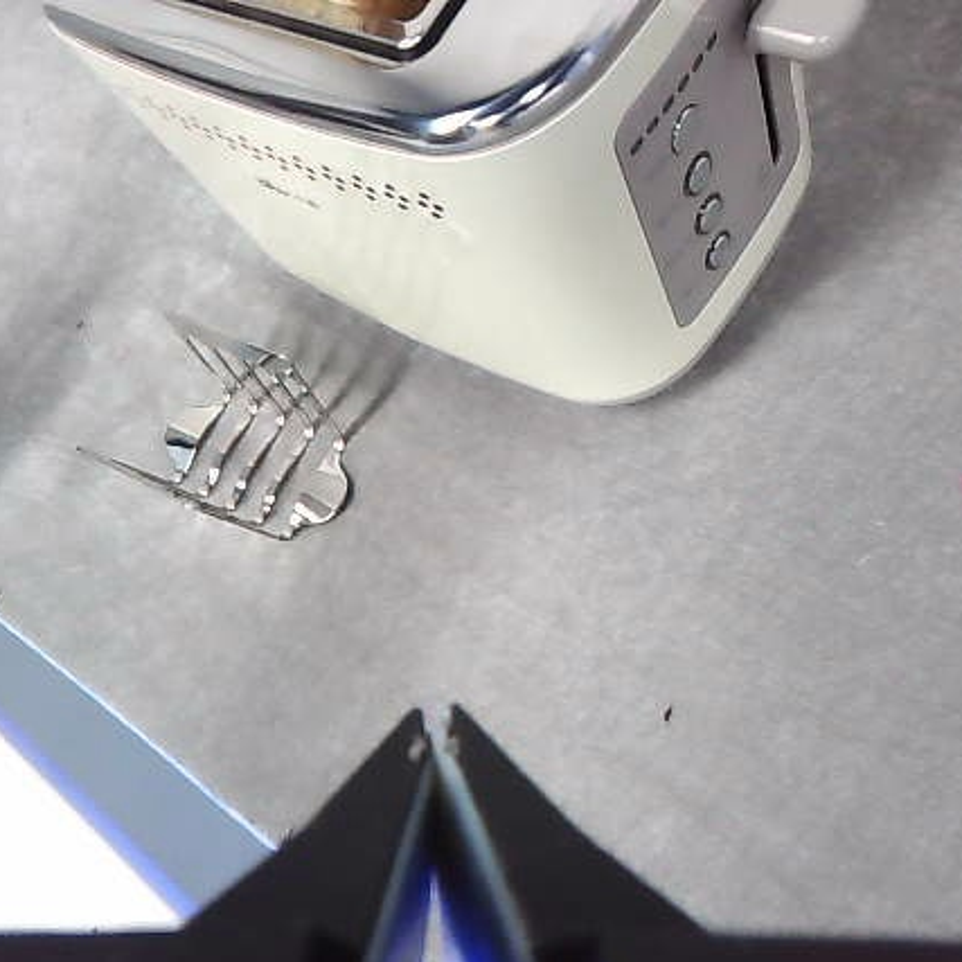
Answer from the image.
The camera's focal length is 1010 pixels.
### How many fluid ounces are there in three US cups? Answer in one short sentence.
Three US cups hold 24 US fluid ounces.

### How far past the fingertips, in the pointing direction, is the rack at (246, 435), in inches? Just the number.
14.4

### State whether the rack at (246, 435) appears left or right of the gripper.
left

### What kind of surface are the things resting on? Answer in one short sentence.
They are resting on a flat, mottled grey surface.

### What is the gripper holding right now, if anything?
Nothing

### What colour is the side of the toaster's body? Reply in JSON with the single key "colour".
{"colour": "cream"}

